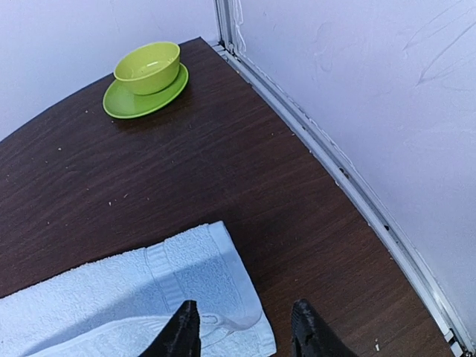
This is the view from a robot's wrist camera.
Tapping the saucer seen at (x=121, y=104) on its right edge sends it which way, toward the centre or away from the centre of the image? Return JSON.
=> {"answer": "away from the centre"}
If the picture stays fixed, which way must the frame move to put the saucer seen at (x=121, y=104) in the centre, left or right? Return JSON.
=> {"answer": "left"}
